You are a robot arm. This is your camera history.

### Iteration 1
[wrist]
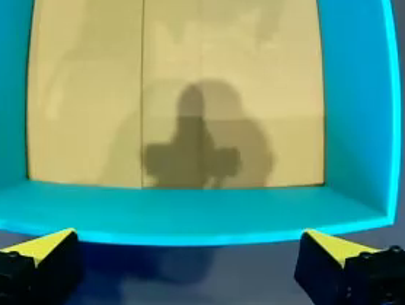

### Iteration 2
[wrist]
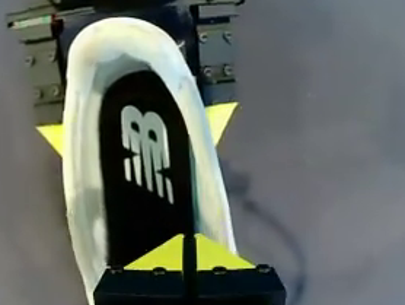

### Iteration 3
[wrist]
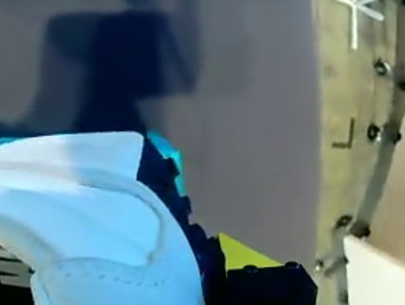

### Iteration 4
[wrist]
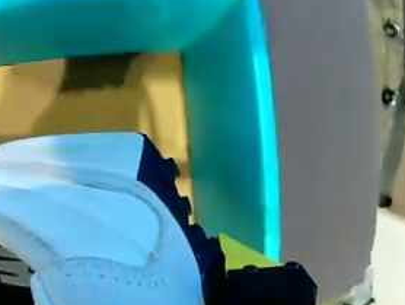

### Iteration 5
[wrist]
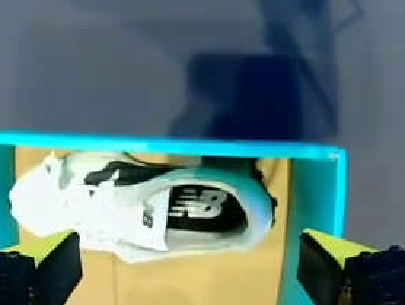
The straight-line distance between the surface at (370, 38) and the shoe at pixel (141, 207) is 34.5 centimetres.
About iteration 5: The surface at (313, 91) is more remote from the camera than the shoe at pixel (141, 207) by 9.4 centimetres.
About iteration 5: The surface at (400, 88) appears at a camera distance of 34.5 centimetres.
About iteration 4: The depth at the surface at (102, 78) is 23.8 centimetres.
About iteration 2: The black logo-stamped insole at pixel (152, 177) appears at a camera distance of 18.7 centimetres.
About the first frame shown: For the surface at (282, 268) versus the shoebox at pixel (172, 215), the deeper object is the surface at (282, 268).
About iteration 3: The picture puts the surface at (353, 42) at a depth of 130.4 centimetres.
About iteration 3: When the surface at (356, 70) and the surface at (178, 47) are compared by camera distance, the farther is the surface at (356, 70).
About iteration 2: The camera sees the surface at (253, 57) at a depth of 23.4 centimetres.
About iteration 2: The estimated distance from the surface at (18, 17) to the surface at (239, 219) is 20.5 centimetres.
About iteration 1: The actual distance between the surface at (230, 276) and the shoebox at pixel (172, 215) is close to 16.1 centimetres.
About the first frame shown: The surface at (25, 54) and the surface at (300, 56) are 33.0 centimetres apart.
